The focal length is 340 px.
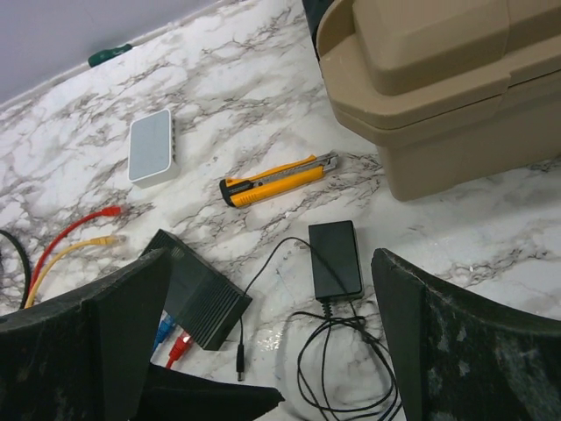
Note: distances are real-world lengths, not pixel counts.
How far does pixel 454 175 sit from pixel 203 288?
0.269 meters

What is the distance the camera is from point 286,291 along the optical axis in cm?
36.0

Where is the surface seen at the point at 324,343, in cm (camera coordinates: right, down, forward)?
(4.0, 12.5, 33.0)

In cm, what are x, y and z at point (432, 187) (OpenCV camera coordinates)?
(14.0, -2.4, 32.1)

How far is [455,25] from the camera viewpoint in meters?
0.155

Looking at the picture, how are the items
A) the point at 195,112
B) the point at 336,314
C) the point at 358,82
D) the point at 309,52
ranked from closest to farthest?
the point at 358,82 < the point at 336,314 < the point at 309,52 < the point at 195,112

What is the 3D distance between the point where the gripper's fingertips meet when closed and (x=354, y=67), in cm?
12.1

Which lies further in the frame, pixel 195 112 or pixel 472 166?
pixel 195 112

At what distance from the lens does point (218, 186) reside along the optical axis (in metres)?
0.435

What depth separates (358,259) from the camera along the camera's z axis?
1.045 feet

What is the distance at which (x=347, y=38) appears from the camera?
0.205 m

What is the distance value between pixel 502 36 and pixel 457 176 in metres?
0.172

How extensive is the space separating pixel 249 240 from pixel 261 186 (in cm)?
6.4

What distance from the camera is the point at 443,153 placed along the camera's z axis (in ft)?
0.846

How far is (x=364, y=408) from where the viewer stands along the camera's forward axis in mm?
301

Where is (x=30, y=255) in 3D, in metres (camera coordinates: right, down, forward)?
(-0.377, 0.064, 0.506)

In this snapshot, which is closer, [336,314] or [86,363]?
[86,363]

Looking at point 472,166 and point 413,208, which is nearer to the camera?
point 472,166

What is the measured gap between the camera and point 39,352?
70mm

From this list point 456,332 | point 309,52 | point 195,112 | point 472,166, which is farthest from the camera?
point 195,112

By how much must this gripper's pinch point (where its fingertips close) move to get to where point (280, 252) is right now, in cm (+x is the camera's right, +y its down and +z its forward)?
(0.2, 2.3, 22.8)

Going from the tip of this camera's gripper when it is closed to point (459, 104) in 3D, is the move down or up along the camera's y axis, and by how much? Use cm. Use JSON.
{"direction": "up", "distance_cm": 7.6}

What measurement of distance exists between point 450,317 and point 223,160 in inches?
15.64

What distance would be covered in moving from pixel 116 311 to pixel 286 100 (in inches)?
15.42

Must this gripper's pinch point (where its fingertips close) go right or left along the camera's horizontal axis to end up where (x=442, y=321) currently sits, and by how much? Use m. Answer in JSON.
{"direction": "right", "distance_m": 0.044}

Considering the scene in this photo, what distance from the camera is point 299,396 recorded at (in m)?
0.322

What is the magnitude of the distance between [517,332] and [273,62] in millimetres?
482
